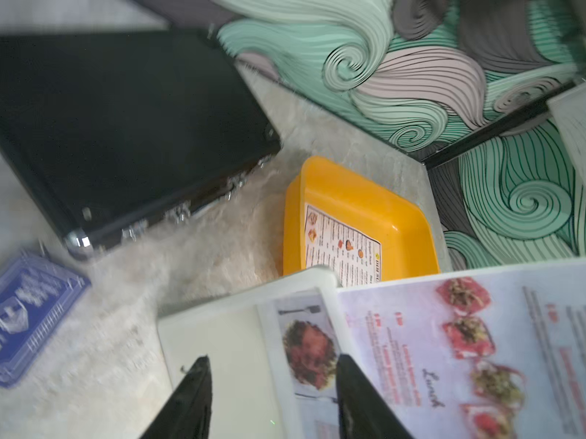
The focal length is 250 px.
The distance from the camera to the spot at pixel (282, 102) comes out to 20 inches.
The camera depth at the spot at pixel (335, 331) is 6 inches.
In the depth comparison of the spot at pixel (15, 132) and the spot at pixel (251, 145), the closer one is the spot at pixel (15, 132).
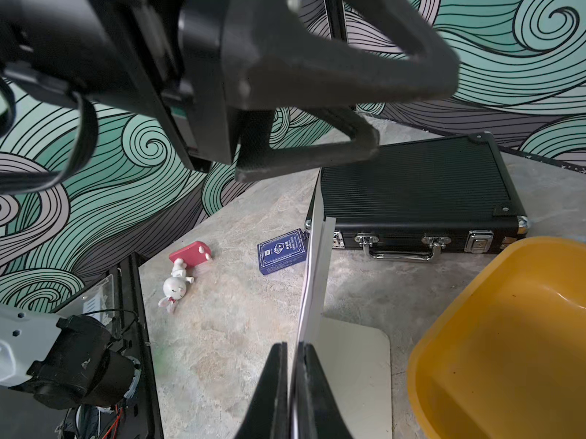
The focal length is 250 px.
The distance from the camera to the spot at pixel (255, 275) comes out to 18 inches.
The camera depth at the spot at pixel (551, 160) is 18 inches.
In the depth comparison of the spot at pixel (300, 103) and the spot at pixel (279, 263), the closer one is the spot at pixel (300, 103).
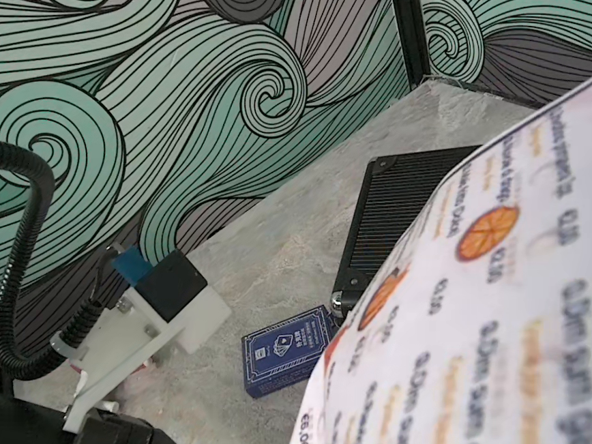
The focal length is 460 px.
The distance from the camera to the spot at pixel (510, 350) comes out to 3 inches.
The camera depth at the spot at pixel (237, 399) is 17 inches.
In the depth comparison of the spot at pixel (181, 292) and the spot at pixel (241, 402), the closer one is the spot at pixel (181, 292).
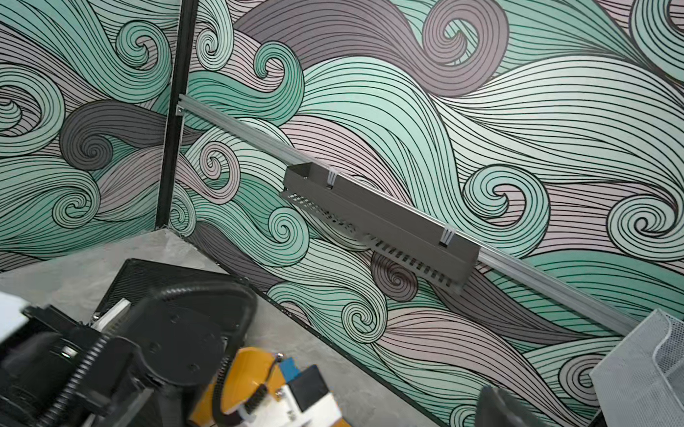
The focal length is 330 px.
The distance from the camera to the spot at pixel (164, 184) comes out to 40 inches.
The camera depth at the spot at pixel (652, 128) is 22 inches.
In the depth comparison of the spot at pixel (357, 200) and the spot at pixel (185, 130), the closer one is the spot at pixel (357, 200).
